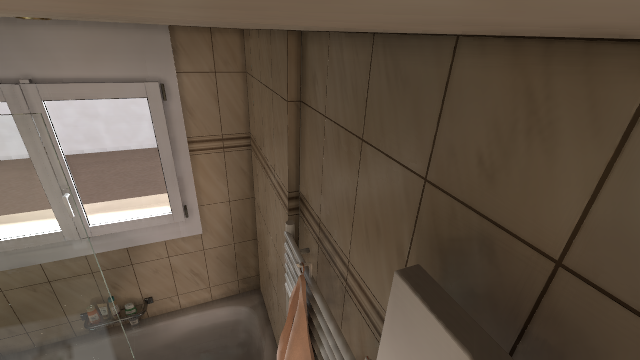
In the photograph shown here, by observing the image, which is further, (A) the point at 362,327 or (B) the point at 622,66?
(A) the point at 362,327

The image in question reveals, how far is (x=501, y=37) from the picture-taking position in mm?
321

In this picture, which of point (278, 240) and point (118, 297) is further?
point (118, 297)

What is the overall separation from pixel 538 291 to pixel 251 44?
54.14 inches

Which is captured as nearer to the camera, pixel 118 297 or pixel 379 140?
pixel 379 140

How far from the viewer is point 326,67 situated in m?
0.741

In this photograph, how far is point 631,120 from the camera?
0.234 meters

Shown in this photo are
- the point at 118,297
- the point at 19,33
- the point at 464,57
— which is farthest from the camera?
the point at 118,297

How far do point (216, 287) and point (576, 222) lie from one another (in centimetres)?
218.6

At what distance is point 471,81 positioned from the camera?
14.25 inches

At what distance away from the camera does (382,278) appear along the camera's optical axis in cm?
62.5

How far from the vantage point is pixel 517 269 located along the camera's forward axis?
33.9 cm

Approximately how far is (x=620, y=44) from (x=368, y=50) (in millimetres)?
384

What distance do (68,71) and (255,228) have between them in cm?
126.4

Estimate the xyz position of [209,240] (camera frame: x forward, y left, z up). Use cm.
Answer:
(190.7, 71.8, -39.3)

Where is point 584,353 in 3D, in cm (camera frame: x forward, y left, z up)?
(28.7, -25.8, -16.9)

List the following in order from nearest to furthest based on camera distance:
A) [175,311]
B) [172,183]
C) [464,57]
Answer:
[464,57], [172,183], [175,311]

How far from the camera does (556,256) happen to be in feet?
0.980

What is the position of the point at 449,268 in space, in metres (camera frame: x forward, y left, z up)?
(0.439, -0.194, -0.132)

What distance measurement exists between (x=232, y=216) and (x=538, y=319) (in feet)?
5.802

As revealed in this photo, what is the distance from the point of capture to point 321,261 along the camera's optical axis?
97.9 cm

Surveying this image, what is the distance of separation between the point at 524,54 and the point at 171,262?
2056mm

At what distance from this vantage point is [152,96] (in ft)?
4.604
